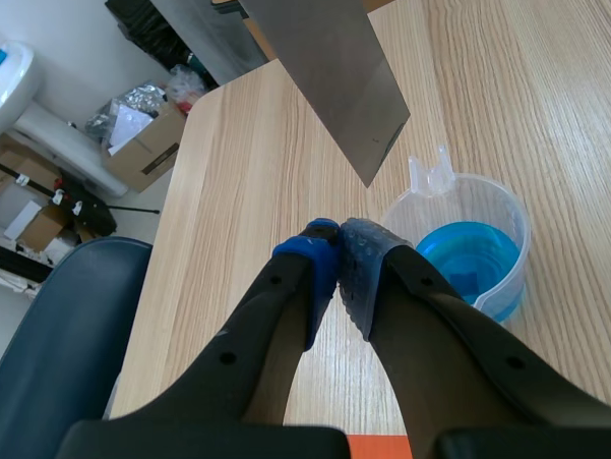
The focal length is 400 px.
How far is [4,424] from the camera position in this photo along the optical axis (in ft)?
1.456

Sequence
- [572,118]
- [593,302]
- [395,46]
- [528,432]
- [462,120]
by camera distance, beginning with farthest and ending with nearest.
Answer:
1. [395,46]
2. [462,120]
3. [572,118]
4. [593,302]
5. [528,432]

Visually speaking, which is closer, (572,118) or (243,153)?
(572,118)

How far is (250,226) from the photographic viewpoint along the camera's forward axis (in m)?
0.473

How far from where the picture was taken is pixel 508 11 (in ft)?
1.420

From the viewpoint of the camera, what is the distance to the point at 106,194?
226.0 centimetres

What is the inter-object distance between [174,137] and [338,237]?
2.078 meters

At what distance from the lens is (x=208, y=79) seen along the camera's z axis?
2162 mm

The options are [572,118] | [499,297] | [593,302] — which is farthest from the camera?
[572,118]

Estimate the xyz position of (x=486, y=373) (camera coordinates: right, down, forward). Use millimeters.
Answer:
(29, 23, 63)

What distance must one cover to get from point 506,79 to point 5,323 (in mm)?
1834

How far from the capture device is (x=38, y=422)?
456 millimetres

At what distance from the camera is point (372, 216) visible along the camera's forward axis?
392 mm

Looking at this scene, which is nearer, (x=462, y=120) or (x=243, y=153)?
(x=462, y=120)

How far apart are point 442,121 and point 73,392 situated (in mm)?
538

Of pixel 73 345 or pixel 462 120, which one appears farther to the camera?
pixel 73 345

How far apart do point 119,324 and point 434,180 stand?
45.2cm

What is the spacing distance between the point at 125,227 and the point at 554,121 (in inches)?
79.97

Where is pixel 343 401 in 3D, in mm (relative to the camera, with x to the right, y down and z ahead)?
(30, 139, 318)

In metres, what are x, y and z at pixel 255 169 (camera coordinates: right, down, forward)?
(-0.065, -0.078, 0.521)

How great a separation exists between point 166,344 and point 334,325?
0.698 ft

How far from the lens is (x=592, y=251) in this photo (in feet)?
0.925

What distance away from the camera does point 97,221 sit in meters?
1.879
